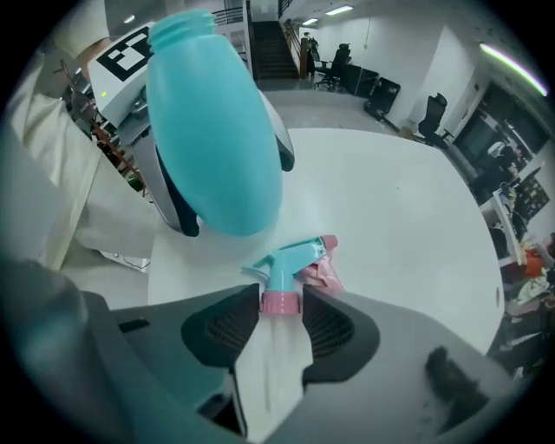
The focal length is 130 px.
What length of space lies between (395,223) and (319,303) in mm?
128

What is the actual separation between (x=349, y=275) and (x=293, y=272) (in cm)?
5.0

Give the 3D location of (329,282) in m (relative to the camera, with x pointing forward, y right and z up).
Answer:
(0.110, 0.046, -0.055)

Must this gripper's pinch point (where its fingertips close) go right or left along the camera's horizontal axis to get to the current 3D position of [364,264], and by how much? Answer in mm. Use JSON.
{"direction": "right", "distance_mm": 85}

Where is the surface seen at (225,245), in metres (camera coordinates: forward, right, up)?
(0.118, -0.052, -0.022)

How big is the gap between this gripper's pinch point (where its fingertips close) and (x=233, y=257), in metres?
0.042

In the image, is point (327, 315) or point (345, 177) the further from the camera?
point (345, 177)

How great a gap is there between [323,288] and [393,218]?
0.116 m

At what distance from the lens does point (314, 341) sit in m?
0.080

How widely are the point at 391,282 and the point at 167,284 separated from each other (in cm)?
22.5

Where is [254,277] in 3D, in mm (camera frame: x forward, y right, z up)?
(119, -25, -52)

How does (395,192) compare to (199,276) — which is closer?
(199,276)

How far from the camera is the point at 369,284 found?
9.8 cm

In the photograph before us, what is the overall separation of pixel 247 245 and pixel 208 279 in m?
0.048

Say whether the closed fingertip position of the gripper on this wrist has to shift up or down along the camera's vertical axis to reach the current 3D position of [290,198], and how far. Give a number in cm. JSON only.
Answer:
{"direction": "up", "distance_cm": 7.9}

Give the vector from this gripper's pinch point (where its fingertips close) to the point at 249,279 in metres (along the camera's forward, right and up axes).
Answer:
(0.013, -0.023, -0.002)

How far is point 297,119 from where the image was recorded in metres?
1.725

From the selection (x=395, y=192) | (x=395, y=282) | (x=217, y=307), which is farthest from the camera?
(x=395, y=192)

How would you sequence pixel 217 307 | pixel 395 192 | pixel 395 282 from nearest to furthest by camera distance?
pixel 217 307 < pixel 395 282 < pixel 395 192

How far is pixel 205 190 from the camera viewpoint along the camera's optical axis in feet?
0.221

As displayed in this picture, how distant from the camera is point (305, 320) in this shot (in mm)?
94

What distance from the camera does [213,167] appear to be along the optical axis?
59 mm

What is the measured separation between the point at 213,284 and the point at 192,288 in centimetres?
2.4

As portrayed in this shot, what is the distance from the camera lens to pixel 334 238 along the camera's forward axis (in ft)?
0.368

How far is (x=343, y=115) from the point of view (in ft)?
6.067

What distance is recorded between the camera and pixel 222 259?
0.112m

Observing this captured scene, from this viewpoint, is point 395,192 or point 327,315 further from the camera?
point 395,192
